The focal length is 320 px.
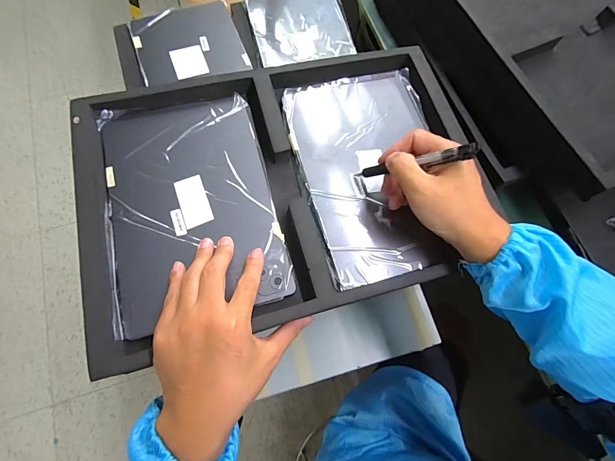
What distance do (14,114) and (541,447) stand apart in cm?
183.6

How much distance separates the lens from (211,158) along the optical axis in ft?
1.210

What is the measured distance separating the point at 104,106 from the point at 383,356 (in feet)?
1.704

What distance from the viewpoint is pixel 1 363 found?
3.172ft

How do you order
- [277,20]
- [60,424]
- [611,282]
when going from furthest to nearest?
[60,424] > [277,20] > [611,282]

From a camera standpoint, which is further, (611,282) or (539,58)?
(539,58)

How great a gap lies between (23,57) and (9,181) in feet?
1.811

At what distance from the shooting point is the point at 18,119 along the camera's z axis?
3.983ft

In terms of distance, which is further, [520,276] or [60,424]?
[60,424]

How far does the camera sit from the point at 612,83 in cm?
43.6

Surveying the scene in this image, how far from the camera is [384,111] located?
415 mm

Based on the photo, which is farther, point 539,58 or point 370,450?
point 370,450

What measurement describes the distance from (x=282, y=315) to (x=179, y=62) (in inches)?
17.81

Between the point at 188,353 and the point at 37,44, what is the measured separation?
5.766ft

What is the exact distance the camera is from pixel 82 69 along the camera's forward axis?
1.331 m

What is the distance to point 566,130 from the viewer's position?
15.69 inches

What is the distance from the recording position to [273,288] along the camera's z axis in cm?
32.2

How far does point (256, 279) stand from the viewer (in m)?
0.304

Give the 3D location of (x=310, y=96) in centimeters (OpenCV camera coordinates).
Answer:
(0.4, -17.3, 41.5)

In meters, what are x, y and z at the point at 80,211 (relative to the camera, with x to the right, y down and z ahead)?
(-0.225, -0.019, 0.317)

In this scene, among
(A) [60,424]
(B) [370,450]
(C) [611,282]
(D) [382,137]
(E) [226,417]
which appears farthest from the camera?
(A) [60,424]

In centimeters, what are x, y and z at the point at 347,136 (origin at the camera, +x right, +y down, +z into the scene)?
(5.0, -11.7, 40.0)

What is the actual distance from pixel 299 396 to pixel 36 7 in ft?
6.413
